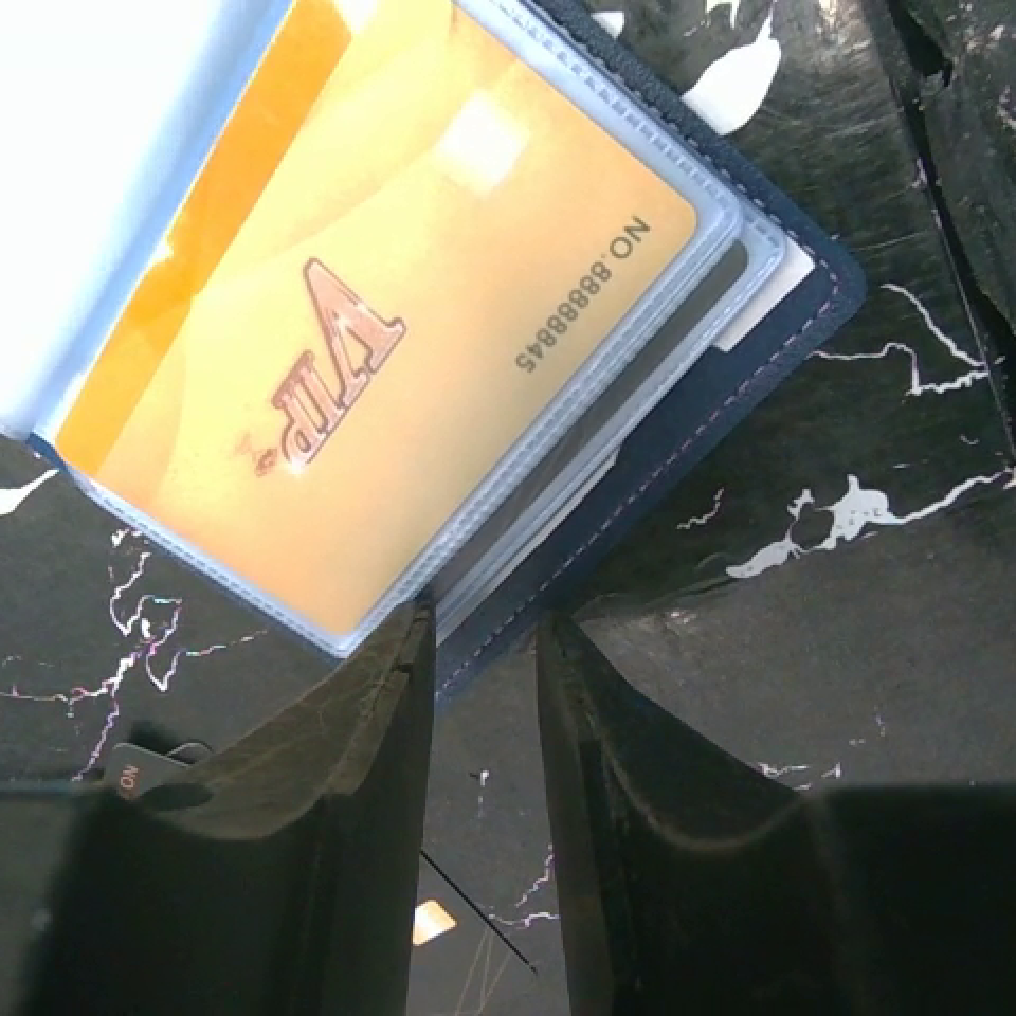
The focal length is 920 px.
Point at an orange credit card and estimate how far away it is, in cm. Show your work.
Location: (422, 242)
Edges: (197, 178), (513, 444)
Span in pixels = sqrt((513 - 197)^2 + (444 - 178)^2) = 413 px
True span ≈ 5.4 cm
Depth = focal length * true span / span in pixels = 920 * 5.4 / 413 = 12.0 cm
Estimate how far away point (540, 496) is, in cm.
13.5
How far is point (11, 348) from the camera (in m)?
0.130
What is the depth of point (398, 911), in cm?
10.6
